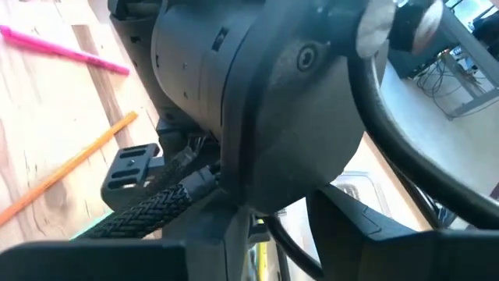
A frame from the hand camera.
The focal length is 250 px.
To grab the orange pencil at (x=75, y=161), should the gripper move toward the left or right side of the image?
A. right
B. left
B.
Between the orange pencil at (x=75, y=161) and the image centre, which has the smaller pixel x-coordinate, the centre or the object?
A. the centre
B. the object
B.
